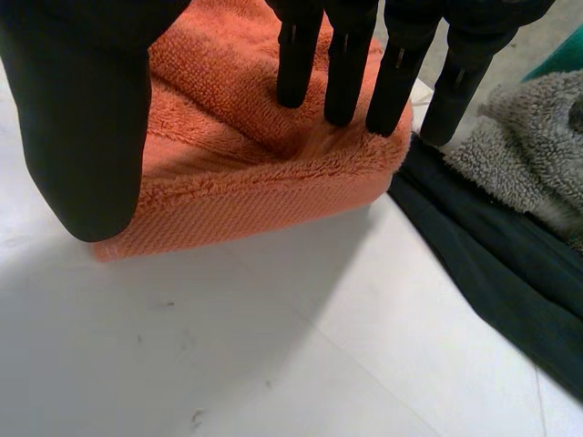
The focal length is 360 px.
1. Which would the camera see as farther away: pixel (56,338) or pixel (260,309)?
pixel (260,309)
2. Say how much deeper pixel (518,107) sits than pixel (200,290). Give it in cm.
about 6.5 centimetres
3. Estimate the distance between the camera and pixel (176,264). Give it in cm.
about 12.4 centimetres
